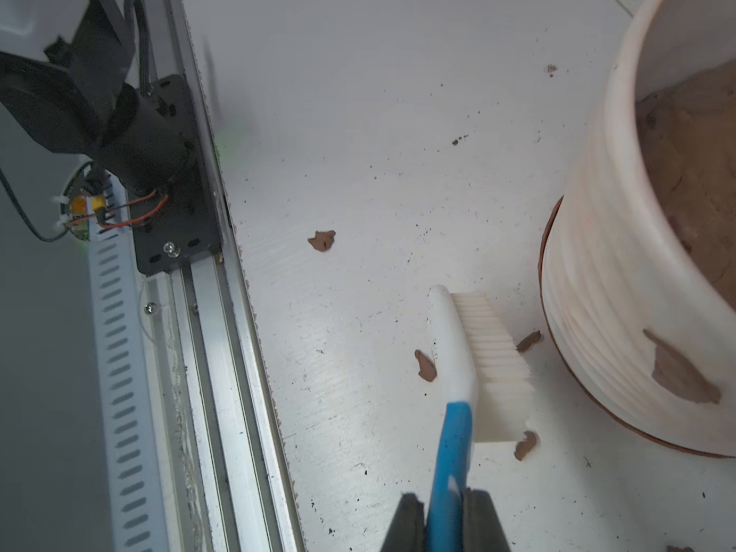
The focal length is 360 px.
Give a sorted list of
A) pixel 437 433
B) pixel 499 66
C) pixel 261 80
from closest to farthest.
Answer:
pixel 437 433 < pixel 499 66 < pixel 261 80

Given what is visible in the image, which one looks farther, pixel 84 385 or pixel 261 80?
pixel 261 80

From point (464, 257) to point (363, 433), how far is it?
0.147 meters

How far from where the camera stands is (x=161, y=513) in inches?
10.58

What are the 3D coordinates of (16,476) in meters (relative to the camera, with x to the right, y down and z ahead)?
(-0.260, 0.141, 0.303)

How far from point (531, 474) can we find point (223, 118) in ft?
1.288

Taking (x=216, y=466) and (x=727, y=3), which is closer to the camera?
(x=727, y=3)

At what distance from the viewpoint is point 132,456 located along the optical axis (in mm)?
287

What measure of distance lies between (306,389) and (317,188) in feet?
0.533

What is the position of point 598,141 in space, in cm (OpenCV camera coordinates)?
(8.1, -4.4, 11.7)

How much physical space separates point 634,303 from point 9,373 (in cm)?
44.3

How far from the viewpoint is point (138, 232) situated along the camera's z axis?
0.341 metres

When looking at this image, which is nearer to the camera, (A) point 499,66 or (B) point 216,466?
(B) point 216,466

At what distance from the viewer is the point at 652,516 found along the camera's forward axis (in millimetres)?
197

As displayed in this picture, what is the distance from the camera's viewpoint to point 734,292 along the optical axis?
125 millimetres

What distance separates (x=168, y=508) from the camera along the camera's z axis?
0.268m

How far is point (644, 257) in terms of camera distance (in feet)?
0.311

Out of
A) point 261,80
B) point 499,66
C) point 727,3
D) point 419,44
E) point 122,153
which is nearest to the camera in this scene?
point 727,3

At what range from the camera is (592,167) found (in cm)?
12.3

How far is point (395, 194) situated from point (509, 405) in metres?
0.231

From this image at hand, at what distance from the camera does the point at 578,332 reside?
0.492 ft

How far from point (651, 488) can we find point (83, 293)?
0.460 metres

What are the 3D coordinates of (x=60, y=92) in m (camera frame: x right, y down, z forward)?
(-0.180, -0.101, 0.251)
